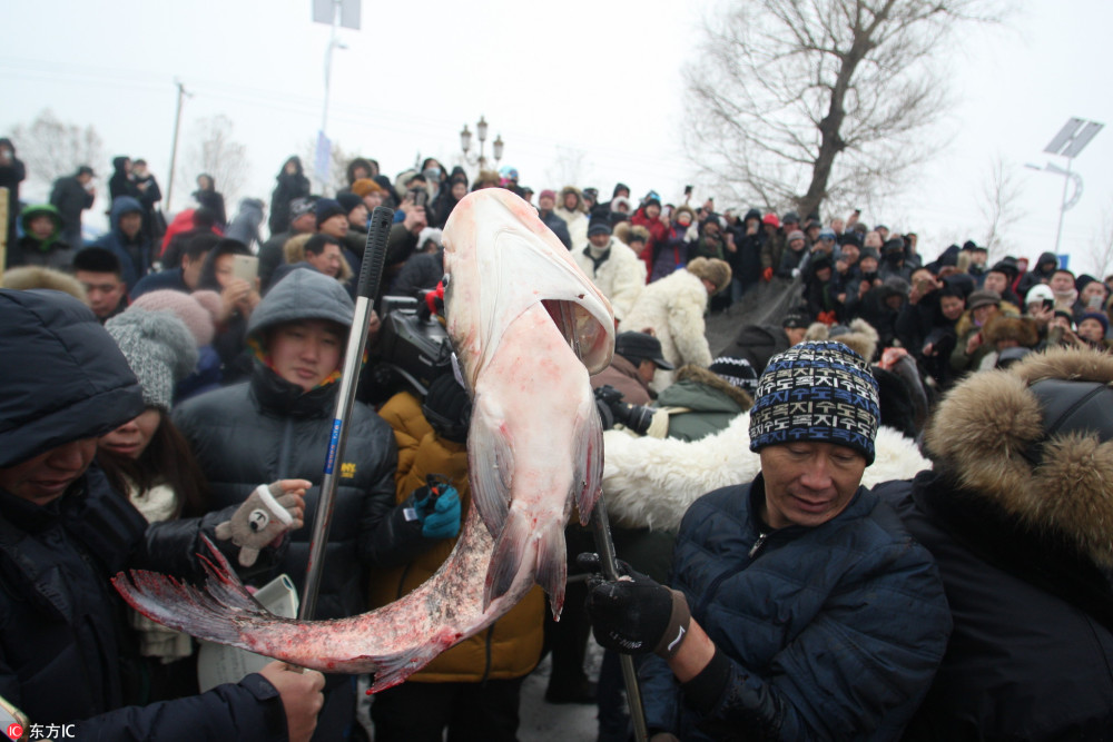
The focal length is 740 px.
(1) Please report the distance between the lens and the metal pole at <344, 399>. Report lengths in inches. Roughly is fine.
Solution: 47 in.
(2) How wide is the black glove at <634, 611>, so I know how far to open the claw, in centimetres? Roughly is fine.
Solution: 11 cm.
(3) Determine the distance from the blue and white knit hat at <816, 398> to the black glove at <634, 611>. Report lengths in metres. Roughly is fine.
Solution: 0.45 m.
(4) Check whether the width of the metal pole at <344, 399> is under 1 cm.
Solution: No.
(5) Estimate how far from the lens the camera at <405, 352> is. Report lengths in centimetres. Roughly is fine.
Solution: 184 cm.
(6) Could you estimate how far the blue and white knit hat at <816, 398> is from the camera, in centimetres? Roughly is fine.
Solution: 119 cm.
